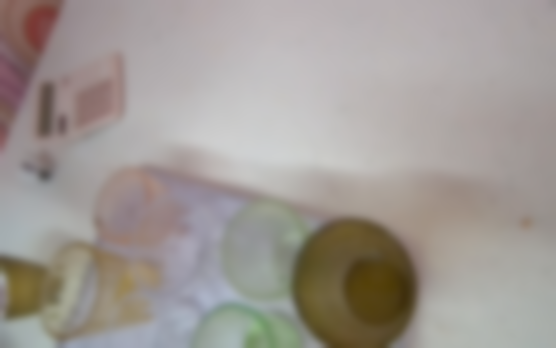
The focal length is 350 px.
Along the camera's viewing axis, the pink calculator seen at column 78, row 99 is 53.5 cm out.
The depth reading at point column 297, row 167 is 36.9 cm.
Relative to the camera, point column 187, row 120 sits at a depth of 45.5 cm.
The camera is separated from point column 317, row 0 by 42.7 cm.
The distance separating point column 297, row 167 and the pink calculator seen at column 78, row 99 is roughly 38.1 cm.
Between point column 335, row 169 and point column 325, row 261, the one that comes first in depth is point column 325, row 261.
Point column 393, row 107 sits 34.6 cm from the camera.
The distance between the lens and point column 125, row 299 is 33.2 cm.
